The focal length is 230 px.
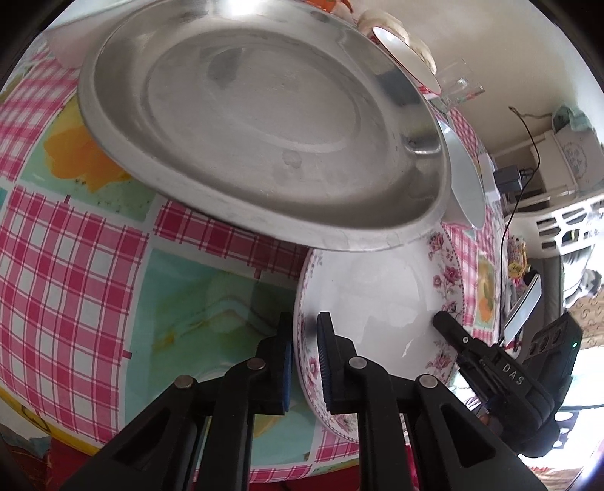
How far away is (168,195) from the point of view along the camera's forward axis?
49mm

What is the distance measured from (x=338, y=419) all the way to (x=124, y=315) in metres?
0.12

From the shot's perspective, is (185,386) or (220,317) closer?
(185,386)

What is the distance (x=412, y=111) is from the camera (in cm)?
14.6

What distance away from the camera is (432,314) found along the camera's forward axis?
0.18 m

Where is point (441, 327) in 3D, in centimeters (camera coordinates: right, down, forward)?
(12.4, 6.0, 17.1)

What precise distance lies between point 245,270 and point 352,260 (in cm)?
6.6

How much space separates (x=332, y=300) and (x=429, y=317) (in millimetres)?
107

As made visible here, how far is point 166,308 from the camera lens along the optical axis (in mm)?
94

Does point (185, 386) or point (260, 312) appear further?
point (260, 312)

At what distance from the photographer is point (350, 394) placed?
0.07 metres

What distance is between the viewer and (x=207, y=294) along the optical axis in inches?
4.15

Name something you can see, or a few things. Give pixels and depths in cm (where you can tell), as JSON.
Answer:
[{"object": "cable", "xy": [507, 227]}, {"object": "large steel plate", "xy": [257, 125], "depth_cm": 10.5}]

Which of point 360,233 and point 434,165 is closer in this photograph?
point 360,233

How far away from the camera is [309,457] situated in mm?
112

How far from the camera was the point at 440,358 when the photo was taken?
6.52 inches

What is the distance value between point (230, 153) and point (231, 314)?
7.7 centimetres

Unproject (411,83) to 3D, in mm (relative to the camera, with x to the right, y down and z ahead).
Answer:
(96, -154, 141)
